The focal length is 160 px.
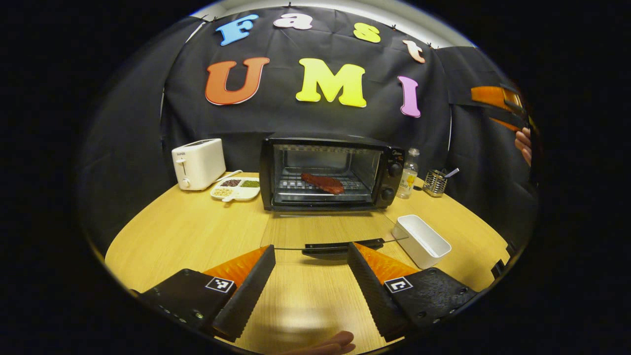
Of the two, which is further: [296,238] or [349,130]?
[349,130]

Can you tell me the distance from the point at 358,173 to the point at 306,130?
0.315 m

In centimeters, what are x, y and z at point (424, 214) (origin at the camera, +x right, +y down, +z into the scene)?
(32.8, 11.4, 37.0)

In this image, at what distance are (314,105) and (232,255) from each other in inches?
25.94

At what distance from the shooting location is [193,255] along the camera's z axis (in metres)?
0.192

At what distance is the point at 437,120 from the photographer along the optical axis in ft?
2.241

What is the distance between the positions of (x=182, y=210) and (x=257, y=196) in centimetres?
23.4

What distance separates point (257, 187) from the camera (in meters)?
0.471

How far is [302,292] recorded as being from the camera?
0.540 ft

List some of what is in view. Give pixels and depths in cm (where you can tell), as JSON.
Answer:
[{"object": "table", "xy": [187, 231], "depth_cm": 24.5}, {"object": "door handle", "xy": [342, 245]}, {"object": "electric oven", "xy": [329, 172], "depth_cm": 53.6}]

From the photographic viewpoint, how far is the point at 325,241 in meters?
0.282

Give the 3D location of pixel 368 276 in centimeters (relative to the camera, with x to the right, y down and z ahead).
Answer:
(3.7, 7.2, 8.2)

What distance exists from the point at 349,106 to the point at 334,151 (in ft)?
1.475

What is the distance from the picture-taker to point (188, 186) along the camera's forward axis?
0.388m

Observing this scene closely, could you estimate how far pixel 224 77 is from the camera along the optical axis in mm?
480

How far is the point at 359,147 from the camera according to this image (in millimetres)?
315

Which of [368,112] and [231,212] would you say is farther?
[368,112]

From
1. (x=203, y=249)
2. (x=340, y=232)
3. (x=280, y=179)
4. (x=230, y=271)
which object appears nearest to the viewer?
(x=230, y=271)
